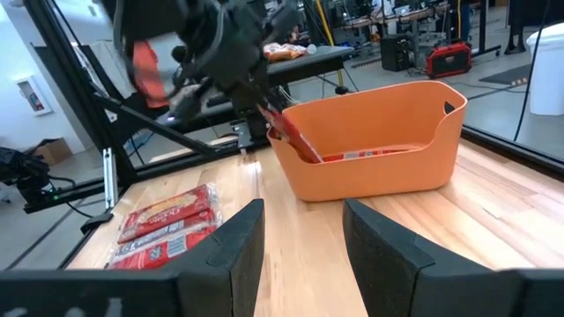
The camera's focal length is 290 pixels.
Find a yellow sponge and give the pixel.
There isn't a yellow sponge in this view.
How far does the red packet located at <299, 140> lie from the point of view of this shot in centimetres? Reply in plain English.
The depth of the red packet located at <299, 140> is 41.2 cm.
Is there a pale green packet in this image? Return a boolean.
false
